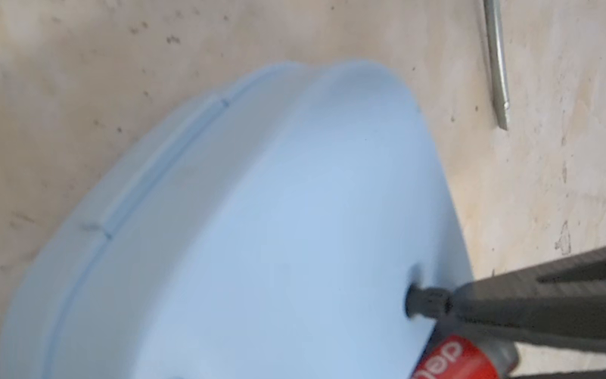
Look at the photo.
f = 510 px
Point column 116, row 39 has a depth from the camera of 0.089 m.
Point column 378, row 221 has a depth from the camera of 0.089 m.
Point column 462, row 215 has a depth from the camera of 0.208 m.
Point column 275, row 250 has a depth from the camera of 0.069 m.
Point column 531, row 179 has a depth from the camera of 0.269 m.
